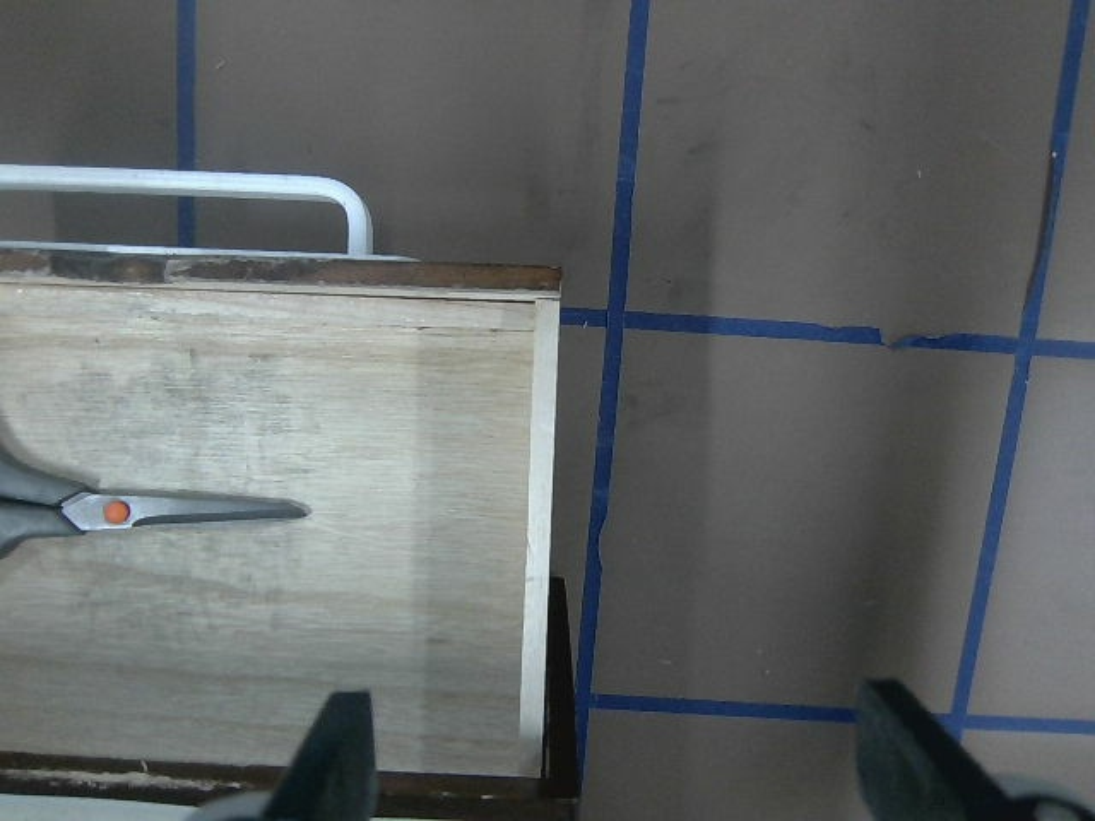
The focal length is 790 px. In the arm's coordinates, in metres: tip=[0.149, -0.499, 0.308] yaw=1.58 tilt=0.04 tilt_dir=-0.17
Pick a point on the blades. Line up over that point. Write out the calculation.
Blades: at (156, 507)
Where the gripper would land: (576, 442)
Error right in the image: about -0.188 m
Error up in the image: about -0.005 m
Image right, in the arm's axes = (cos(yaw), sin(yaw)) = (cos(1.58), sin(1.58)) = (-0.009, 1.000)
Image up, in the arm's axes = (-sin(yaw), cos(yaw)) = (-1.000, -0.009)
Move = error right * image right + error up * image up = -0.188 * (-0.009, 1.000) + (-0.005) * (-1.000, -0.009) = (0.007, -0.188) m
Goal = tip + move = (0.149, -0.499) + (0.007, -0.188) = (0.156, -0.687) m
Distance to move = sqrt(0.007^2 + (-0.188)^2) = 0.188 m
Already lined up (within 0.02 m)? 0.188 >= 0.02, so no
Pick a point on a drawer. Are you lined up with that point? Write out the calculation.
Drawer: at (539, 515)
Where the gripper would land: (576, 442)
Error right in the image: about -0.018 m
Error up in the image: about -0.002 m
Image right, in the arm's axes = (cos(yaw), sin(yaw)) = (cos(1.58), sin(1.58)) = (-0.009, 1.000)
Image up, in the arm's axes = (-sin(yaw), cos(yaw)) = (-1.000, -0.009)
Move = error right * image right + error up * image up = -0.018 * (-0.009, 1.000) + (-0.002) * (-1.000, -0.009) = (0.002, -0.018) m
Goal = tip + move = (0.149, -0.499) + (0.002, -0.018) = (0.151, -0.517) m
Distance to move = sqrt(0.002^2 + (-0.018)^2) = 0.018 m
Lined up (within 0.02 m)? 0.018 < 0.02, so yes
